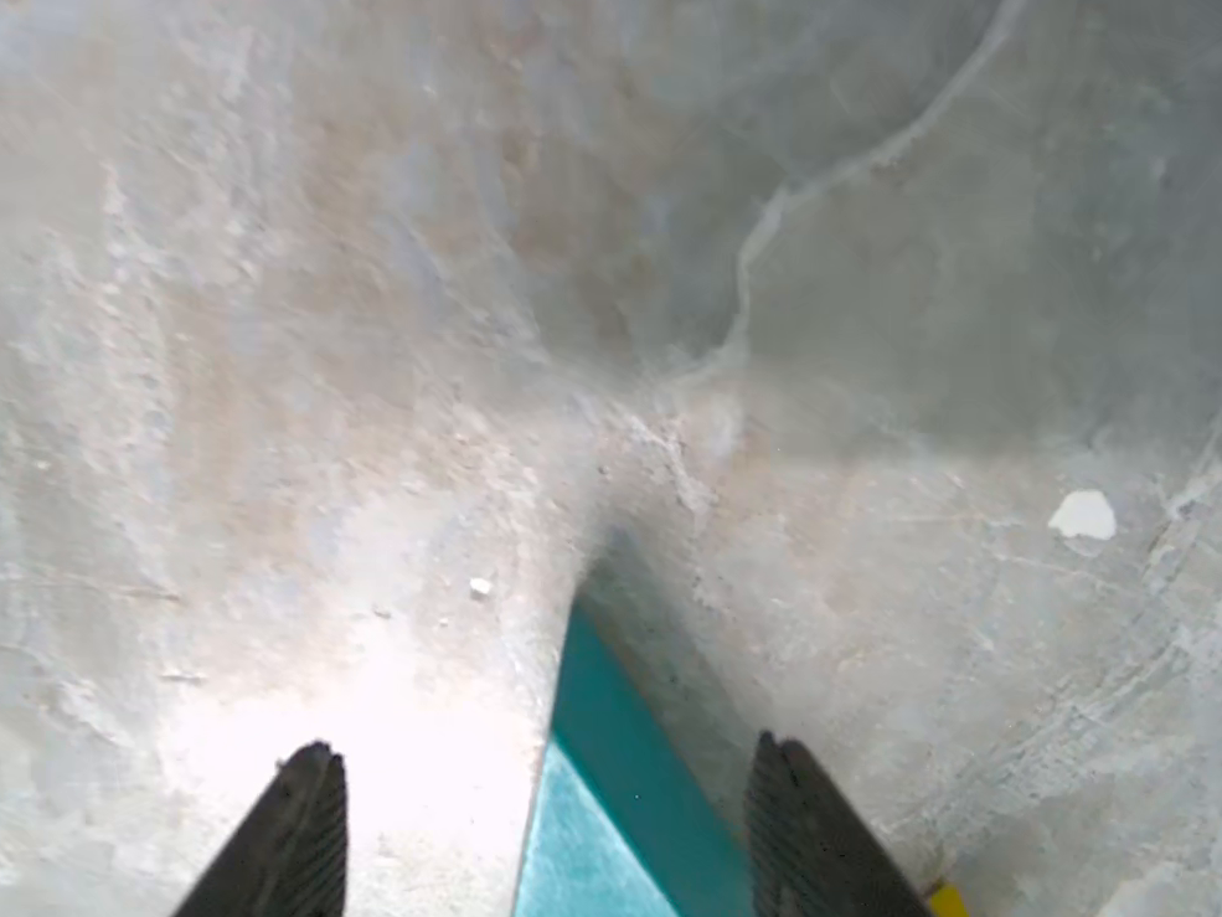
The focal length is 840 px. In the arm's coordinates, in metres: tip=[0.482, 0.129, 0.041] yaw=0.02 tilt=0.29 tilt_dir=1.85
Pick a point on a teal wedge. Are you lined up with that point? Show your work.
Teal wedge: at (612, 876)
Spot straight below the gripper: (552, 718)
Offset right in the picture ~ 0.009 m
Offset up in the picture ~ -0.019 m
Picture right, in the arm's axes = (cos(yaw), sin(yaw)) = (cos(0.02), sin(0.02)) = (1.000, 0.020)
Picture up, in the arm's axes = (-sin(yaw), cos(yaw)) = (-0.020, 1.000)
Move = offset right * picture right + offset up * picture up = 0.009 * (1.000, 0.020) + (-0.019) * (-0.020, 1.000) = (0.009, -0.019) m
New position = tip + move = (0.482, 0.129) + (0.009, -0.019) = (0.491, 0.110) m
Length of the move = sqrt(0.009**2 + (-0.019)**2) = 0.021 m
Lined up (within 0.02 m)? 0.021 >= 0.02, so no
